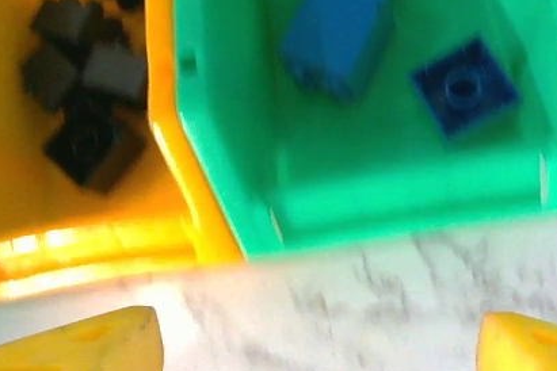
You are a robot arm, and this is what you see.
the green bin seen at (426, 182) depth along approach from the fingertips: 7.8 centimeters.
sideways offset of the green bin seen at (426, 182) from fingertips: 3.3 centimeters to the right.
